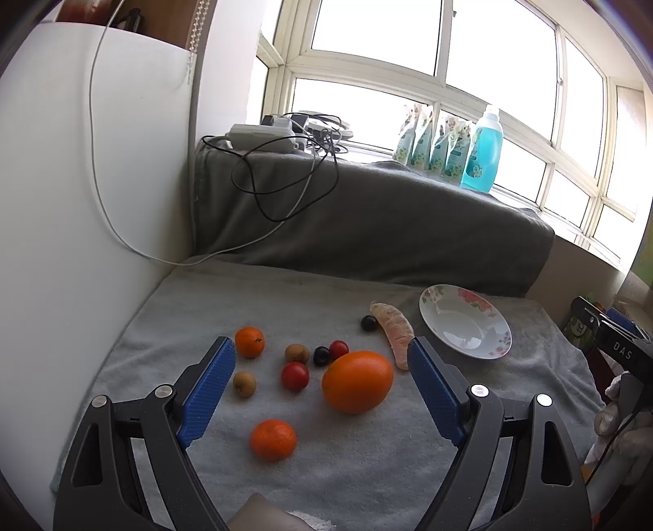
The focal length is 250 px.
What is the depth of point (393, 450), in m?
0.195
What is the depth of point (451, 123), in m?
0.651
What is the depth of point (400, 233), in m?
0.443
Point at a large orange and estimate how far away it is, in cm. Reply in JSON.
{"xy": [357, 382], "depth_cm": 21.3}
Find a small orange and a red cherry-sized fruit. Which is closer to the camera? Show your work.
Small orange: pixel (273, 439), depth: about 17.3 cm
Red cherry-sized fruit: pixel (296, 377), depth: about 24.6 cm
Comparison: 17.3 < 24.6
Closer to the camera: small orange
